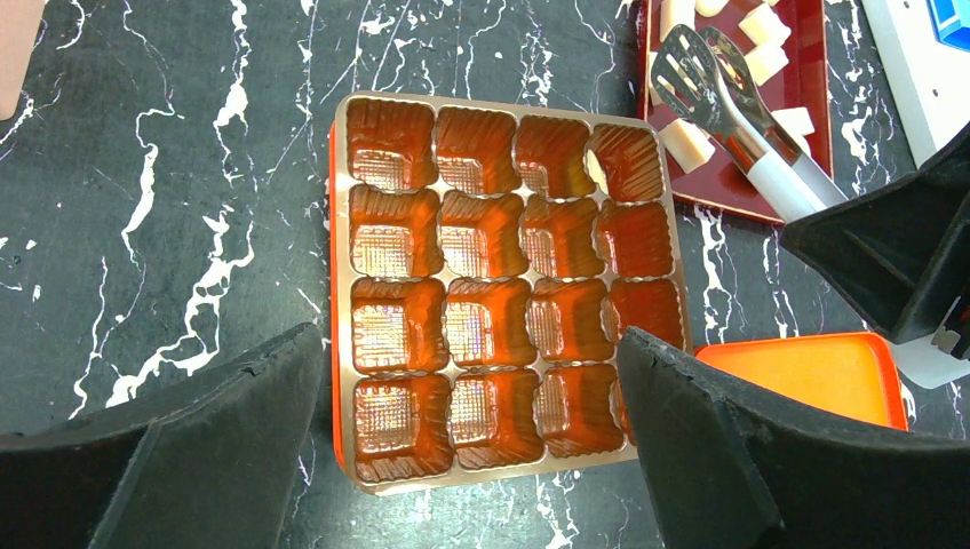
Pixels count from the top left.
Looking at this photo's reflection in a mirror, which side of the picture is the dark red tray at (715,185) on, left or right?
Answer:
left
Hooking the dark red tray at (715,185) and towing it leftward across the picture would take it which way, away from the centre or toward the centre?
Answer:
toward the centre
